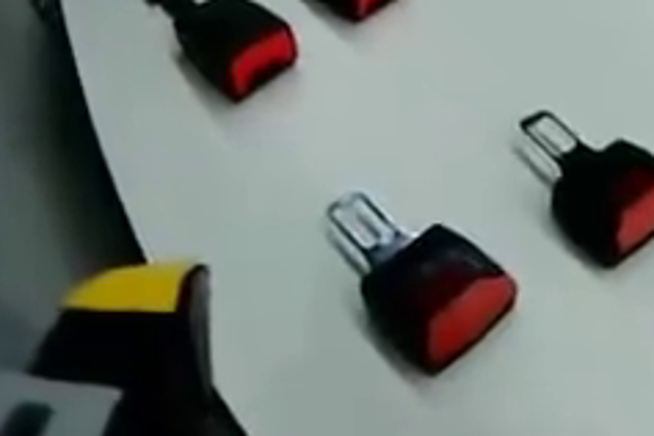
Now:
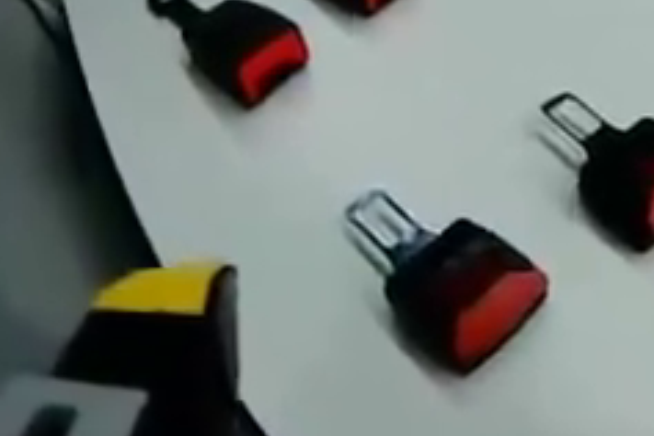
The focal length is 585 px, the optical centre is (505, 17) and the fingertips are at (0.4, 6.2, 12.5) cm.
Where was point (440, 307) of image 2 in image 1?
[414, 309]
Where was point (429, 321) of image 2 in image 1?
[402, 322]
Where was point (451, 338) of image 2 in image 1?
[423, 339]
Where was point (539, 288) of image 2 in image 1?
[508, 295]
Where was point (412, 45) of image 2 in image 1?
[400, 52]
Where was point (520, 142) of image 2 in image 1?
[499, 154]
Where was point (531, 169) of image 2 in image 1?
[507, 182]
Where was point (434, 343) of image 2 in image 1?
[407, 343]
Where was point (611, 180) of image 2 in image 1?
[582, 198]
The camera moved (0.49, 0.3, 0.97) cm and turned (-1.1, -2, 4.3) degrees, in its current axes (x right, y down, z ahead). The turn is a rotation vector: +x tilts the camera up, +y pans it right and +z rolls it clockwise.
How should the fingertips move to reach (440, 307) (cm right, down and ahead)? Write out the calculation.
Match in image 1: (414, 309)
Lens distortion: significant, but it mostly cancels in the depth
Corrected for the turn = (414, 309) rotated by (1.1, 2, -4.3) degrees = (457, 299)
Parallax in x = 457 − 440 = 17 px
Pixels from centre = 457 − 505 = -48 px
Depth = (focal length × move right − pixels from centre × move ahead) ÷ parallax = (585 × 0.49 − (-48) × 0.97) ÷ 17 = (286.65 − (-46.56)) ÷ 17 = 333.21 ÷ 17 = 19.6 cm
Right of the camera ≈ -2.4 cm
Down from the camera ≈ 10.7 cm
Offset = (right, down, depth) − fingertips = (-2.4, 10.7, 19.6) − (0.4, 6.2, 12.5) = (-2.8, 4.5, 7.1) cm
Is that point where the fingertips would close? no
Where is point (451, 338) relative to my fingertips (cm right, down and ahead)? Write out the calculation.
Match in image 1: (423, 339)
Lens distortion: significant, but it mostly cancels in the depth
Corrected for the turn = (423, 339) rotated by (1.1, 2, -4.3) degrees = (468, 328)
Parallax in x = 468 − 451 = 17 px
Pixels from centre = 468 − 505 = -37 px
Depth = (focal length × move right − pixels from centre × move ahead) ÷ parallax = (585 × 0.49 − (-37) × 0.97) ÷ 17 = (286.65 − (-35.89)) ÷ 17 = 322.54 ÷ 17 = 19.0 cm
Right of the camera ≈ -2.0 cm
Down from the camera ≈ 11.7 cm
Offset = (right, down, depth) − fingertips = (-2.0, 11.7, 19.0) − (0.4, 6.2, 12.5) = (-2.4, 5.5, 6.5) cm
Is that point where the fingertips would close? no
